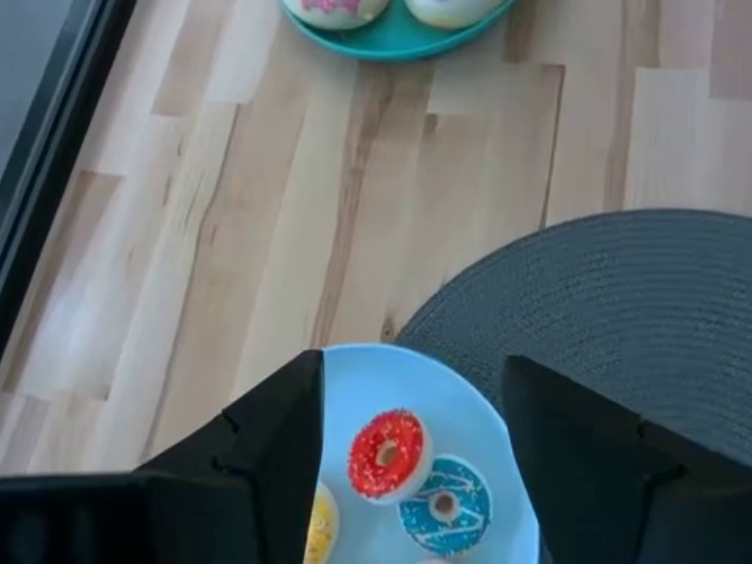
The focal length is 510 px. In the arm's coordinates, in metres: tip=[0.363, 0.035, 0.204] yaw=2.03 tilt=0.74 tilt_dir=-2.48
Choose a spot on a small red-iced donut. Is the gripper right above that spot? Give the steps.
Small red-iced donut: at (392, 445)
Where the gripper would land: (456, 442)
Error right in the picture ≈ -0.032 m
Error up in the picture ≈ -0.003 m
Picture right, in the arm's axes = (cos(yaw), sin(yaw)) = (cos(2.03), sin(2.03)) = (-0.443, 0.896)
Picture up, in the arm's axes = (-sin(yaw), cos(yaw)) = (-0.896, -0.443)
Move = error right × picture right + error up × picture up = -0.032 × (-0.443, 0.896) + (-0.003) × (-0.896, -0.443) = (0.017, -0.027) m
Goal = tip + move = (0.363, 0.035) + (0.017, -0.027) = (0.380, 0.008) m
Distance to move = √(0.017² + (-0.027)²) = 0.032 m
Lined up (within 0.02 m)? 0.032 ≥ 0.02, so no
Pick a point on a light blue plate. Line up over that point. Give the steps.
Light blue plate: at (381, 378)
Where the gripper would land: (456, 442)
Error right in the picture ≈ -0.041 m
Error up in the picture ≈ 0.037 m
Picture right, in the arm's axes = (cos(yaw), sin(yaw)) = (cos(2.03), sin(2.03)) = (-0.443, 0.896)
Picture up, in the arm's axes = (-sin(yaw), cos(yaw)) = (-0.896, -0.443)
Move = error right × picture right + error up × picture up = -0.041 × (-0.443, 0.896) + 0.037 × (-0.896, -0.443) = (-0.015, -0.053) m
Goal = tip + move = (0.363, 0.035) + (-0.015, -0.053) = (0.348, -0.018) m
Distance to move = √((-0.015)² + (-0.053)²) = 0.055 m
Lined up before moving (within 0.02 m)? 0.055 ≥ 0.02, so no
